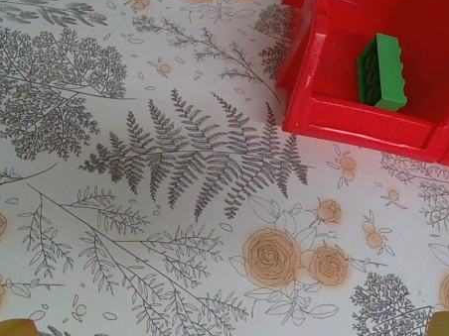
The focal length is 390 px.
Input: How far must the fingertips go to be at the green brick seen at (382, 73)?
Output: ~0.264 meters
